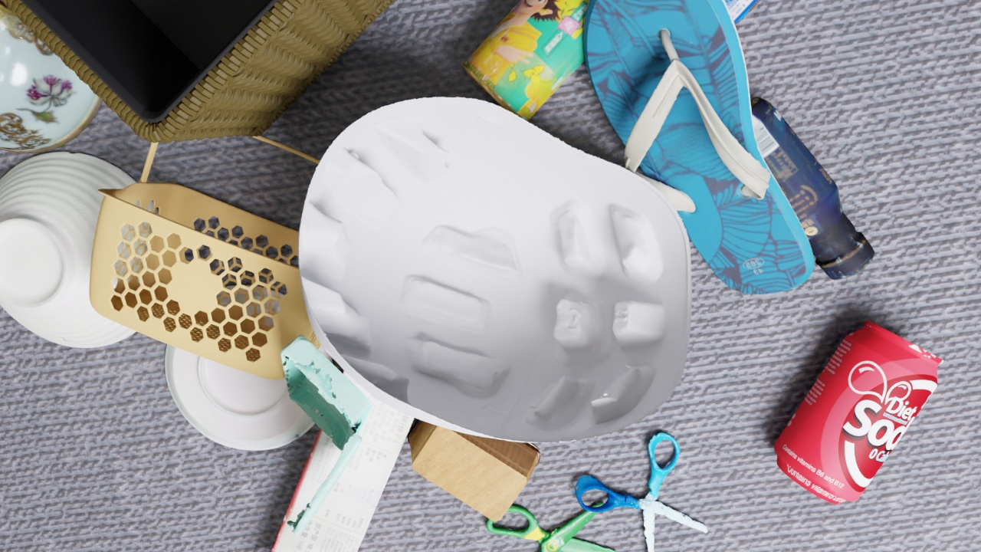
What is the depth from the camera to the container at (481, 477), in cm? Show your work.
Edge pixels: (416, 421), (522, 489)
Physical size across the line of sight: about 11.0 cm
Size in the image = sqrt((522 - 416)^2 + (489 - 421)^2) = 126 px
Focal length: about 700 px
Distance from the camera = focal length * physical size / size in the image = 700 * 11.0 / 126 = 61.1 cm
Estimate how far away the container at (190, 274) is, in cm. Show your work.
Edge pixels: (100, 206), (317, 345)
Physical size across the line of sight: about 20.3 cm
Size in the image = sqrt((317 - 100)^2 + (345 - 206)^2) = 258 px
Distance from the camera = focal length * physical size / size in the image = 700 * 20.3 / 258 = 55.1 cm
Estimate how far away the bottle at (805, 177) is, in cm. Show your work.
Edge pixels: (753, 97), (855, 273)
Physical size across the line of sight: about 16.3 cm
Size in the image = sqrt((855 - 753)^2 + (273 - 97)^2) = 203 px
Distance from the camera = focal length * physical size / size in the image = 700 * 16.3 / 203 = 56.2 cm
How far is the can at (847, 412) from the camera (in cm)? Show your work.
Edge pixels: (905, 340), (805, 489)
Physical size across the line of sight: about 14.9 cm
Size in the image = sqrt((905 - 805)^2 + (489 - 340)^2) = 179 px
Distance from the camera = focal length * physical size / size in the image = 700 * 14.9 / 179 = 58.3 cm
